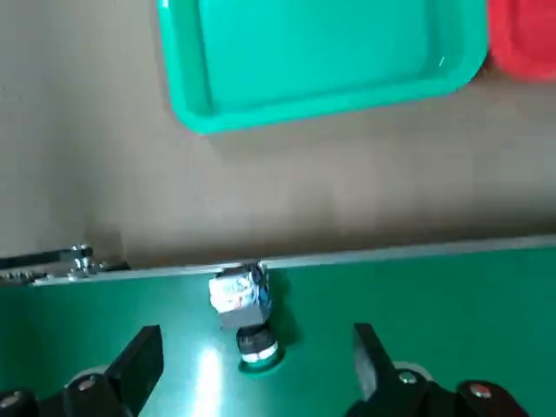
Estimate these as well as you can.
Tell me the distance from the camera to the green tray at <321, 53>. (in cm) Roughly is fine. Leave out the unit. 30
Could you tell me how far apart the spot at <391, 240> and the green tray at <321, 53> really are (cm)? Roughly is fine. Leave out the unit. 18
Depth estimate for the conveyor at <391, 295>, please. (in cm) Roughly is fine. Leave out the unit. 24
